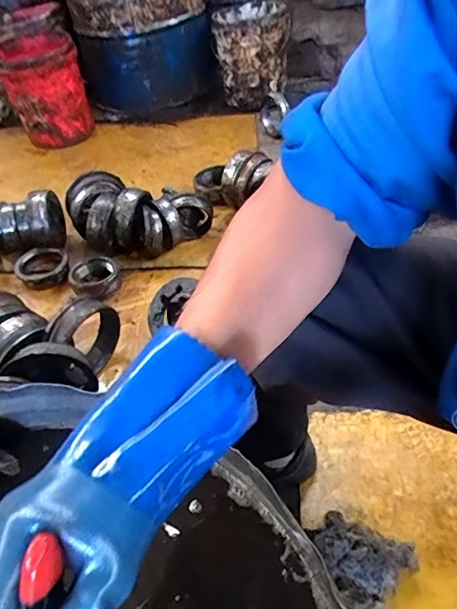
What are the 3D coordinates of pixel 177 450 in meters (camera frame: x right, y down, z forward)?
(-0.031, 0.089, 0.284)

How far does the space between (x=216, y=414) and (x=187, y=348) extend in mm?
49

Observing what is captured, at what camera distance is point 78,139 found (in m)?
2.233

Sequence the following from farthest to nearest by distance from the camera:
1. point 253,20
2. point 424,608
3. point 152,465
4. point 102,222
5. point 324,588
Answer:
point 253,20
point 102,222
point 424,608
point 324,588
point 152,465

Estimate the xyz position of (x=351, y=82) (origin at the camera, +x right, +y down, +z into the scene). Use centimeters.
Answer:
(8.4, -15.1, 32.5)

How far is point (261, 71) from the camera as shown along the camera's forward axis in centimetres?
197.0

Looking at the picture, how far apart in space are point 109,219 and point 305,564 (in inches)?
43.45

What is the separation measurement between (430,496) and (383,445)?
0.110m

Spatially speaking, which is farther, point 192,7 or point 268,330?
point 192,7

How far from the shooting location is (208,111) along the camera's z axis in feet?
7.484

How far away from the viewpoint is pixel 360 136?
12.86 inches

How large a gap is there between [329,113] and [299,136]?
0.026 metres

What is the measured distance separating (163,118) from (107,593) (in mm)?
2201

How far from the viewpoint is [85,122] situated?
2228 mm

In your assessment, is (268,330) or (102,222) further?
(102,222)

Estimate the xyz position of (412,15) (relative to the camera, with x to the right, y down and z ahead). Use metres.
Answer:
(0.104, -0.162, 0.270)

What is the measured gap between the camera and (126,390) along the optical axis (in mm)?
307

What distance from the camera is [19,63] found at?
211.5 centimetres

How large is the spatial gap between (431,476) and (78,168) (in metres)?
1.835

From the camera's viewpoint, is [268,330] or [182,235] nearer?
[268,330]

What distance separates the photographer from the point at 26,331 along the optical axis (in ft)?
3.068

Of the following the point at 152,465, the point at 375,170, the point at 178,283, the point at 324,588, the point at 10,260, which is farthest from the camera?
the point at 10,260

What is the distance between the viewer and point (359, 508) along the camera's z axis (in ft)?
2.562
